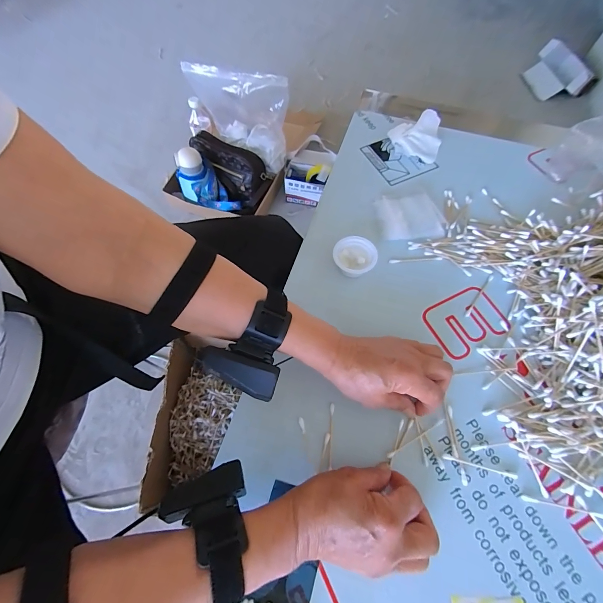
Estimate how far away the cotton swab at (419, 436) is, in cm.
32.1
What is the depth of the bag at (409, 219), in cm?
43.9
